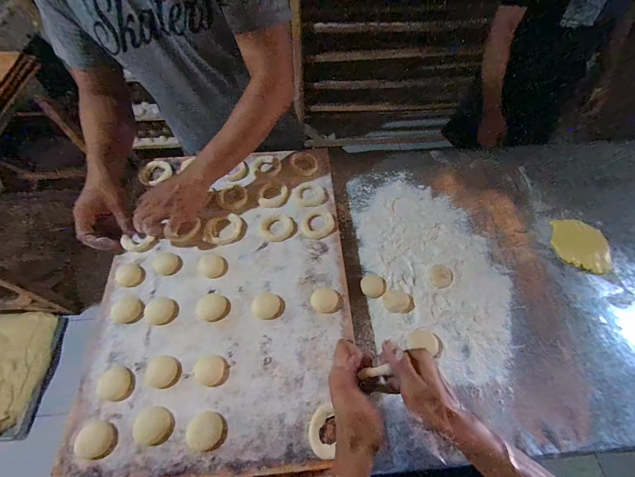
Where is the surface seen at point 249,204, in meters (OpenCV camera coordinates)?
(-0.141, -0.071, 0.624)

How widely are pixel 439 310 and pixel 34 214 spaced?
1.832 m

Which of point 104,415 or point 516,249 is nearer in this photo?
point 104,415

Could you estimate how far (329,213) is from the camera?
24.00 inches

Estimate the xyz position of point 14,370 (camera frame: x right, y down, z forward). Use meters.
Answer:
(-1.252, 0.546, 1.247)

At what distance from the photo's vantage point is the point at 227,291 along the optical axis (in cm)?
52.9

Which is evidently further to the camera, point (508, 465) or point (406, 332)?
point (406, 332)

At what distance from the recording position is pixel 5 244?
1258 mm

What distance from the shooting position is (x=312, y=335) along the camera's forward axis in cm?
49.4

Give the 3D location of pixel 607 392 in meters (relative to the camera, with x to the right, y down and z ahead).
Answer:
(0.466, 0.247, 0.485)

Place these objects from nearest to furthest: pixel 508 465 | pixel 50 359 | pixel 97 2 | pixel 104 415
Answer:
pixel 508 465 → pixel 104 415 → pixel 97 2 → pixel 50 359

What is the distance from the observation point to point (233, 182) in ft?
2.171

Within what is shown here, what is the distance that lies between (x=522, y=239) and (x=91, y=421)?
2.657 ft

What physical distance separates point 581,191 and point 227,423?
85.9cm

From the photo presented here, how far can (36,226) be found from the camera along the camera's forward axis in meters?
1.424

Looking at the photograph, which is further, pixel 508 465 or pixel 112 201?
pixel 112 201

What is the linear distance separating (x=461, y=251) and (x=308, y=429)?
43.2cm

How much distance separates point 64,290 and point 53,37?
1.199 meters

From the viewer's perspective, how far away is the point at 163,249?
0.574 metres

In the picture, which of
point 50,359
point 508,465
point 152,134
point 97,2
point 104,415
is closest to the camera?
point 508,465

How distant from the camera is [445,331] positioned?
536 millimetres

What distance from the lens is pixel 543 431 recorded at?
1.500ft

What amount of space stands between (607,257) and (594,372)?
242 mm
